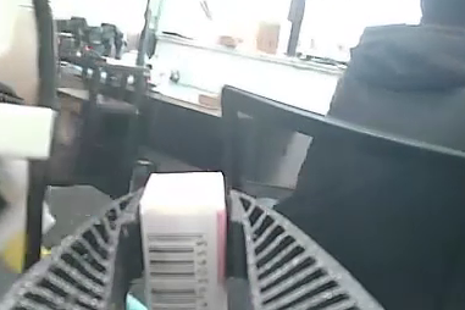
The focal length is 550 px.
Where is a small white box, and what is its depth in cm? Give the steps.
Location: (184, 288)
Opposite edges: (146, 291), (226, 290)
Span in the image = sqrt((226 - 146)^2 + (291 - 290)^2) = 80 px
Actual span ≈ 1.7 cm
Distance = focal length * actual span / span in the image = 550 * 1.7 / 80 = 11.7 cm
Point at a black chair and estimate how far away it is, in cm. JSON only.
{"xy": [374, 215], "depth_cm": 67.3}
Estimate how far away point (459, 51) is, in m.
0.744
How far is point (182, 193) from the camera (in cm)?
12.1
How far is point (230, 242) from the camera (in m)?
0.119
